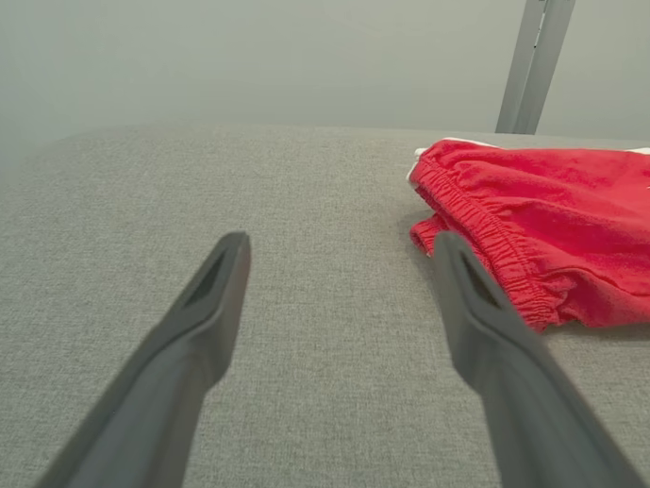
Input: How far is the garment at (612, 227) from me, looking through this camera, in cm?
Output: The garment at (612, 227) lies at roughly 24.7 cm from the camera.
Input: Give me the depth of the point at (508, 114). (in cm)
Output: The z-distance from the camera to the point at (508, 114) is 78.5 cm.
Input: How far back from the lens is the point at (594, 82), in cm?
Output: The camera is separated from the point at (594, 82) by 74.8 cm.
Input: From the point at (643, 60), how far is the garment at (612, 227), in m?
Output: In the real scene, the point at (643, 60) and the garment at (612, 227) are separated by 0.666 m, point to point.
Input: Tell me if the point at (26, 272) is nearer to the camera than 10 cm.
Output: No
